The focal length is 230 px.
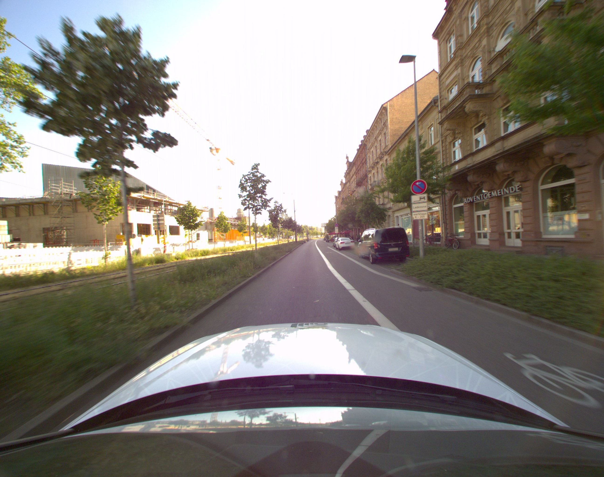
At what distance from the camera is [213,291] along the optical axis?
5797mm

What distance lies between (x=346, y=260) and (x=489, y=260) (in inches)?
325

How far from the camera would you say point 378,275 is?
830cm

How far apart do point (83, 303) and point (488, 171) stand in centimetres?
1792

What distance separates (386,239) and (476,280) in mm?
6366

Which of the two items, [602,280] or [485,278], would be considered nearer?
[602,280]

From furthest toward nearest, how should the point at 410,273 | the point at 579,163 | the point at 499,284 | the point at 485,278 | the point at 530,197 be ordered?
1. the point at 530,197
2. the point at 579,163
3. the point at 410,273
4. the point at 485,278
5. the point at 499,284

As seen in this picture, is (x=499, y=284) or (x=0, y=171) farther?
(x=0, y=171)

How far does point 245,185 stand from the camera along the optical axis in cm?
1411

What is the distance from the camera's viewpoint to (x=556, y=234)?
1033cm

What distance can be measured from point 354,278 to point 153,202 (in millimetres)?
52104

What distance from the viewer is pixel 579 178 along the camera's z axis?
29.8ft

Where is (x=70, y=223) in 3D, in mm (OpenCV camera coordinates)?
(-42685, -2551, 41013)

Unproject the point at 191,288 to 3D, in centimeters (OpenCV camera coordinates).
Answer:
(-278, 123, 546)

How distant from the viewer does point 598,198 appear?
8.74 meters

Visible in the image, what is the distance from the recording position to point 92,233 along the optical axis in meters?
40.4

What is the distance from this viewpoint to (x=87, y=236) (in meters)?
40.6

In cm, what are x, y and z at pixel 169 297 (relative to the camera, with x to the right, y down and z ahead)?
(-305, 133, 502)

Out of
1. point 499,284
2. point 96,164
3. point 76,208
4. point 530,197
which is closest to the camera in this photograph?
point 96,164

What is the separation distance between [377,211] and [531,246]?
14.3 m

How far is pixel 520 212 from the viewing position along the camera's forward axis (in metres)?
12.1

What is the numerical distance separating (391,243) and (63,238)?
50.8 metres

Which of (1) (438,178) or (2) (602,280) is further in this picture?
(1) (438,178)
